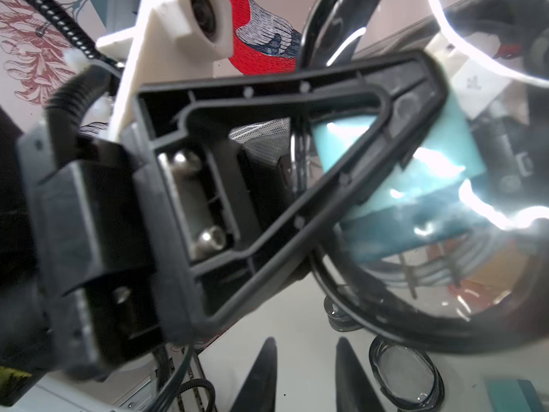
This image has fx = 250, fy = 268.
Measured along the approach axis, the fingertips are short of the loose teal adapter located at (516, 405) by 0.094 m.
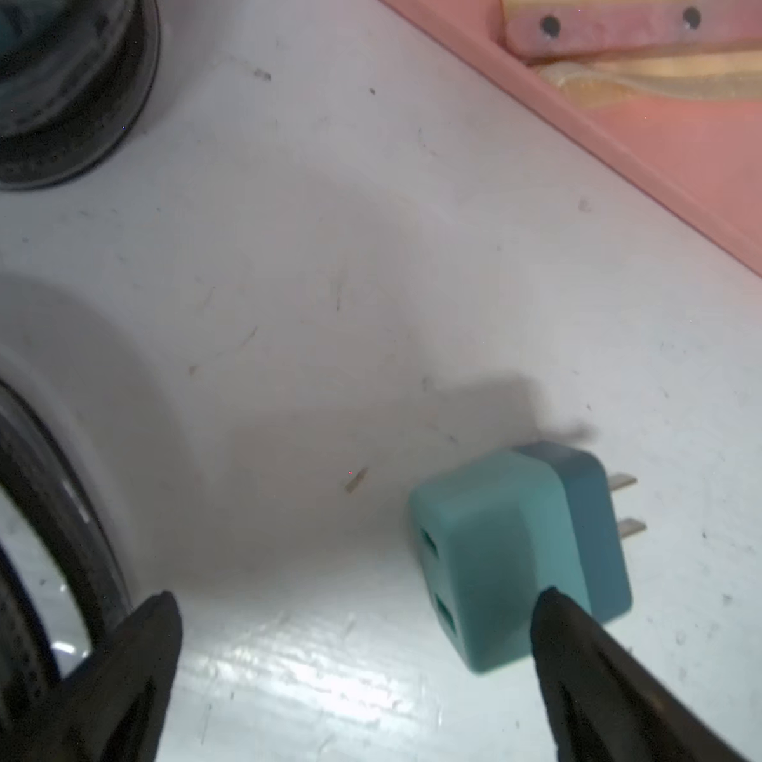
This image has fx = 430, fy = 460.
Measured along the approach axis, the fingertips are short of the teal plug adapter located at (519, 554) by 0.009 m.
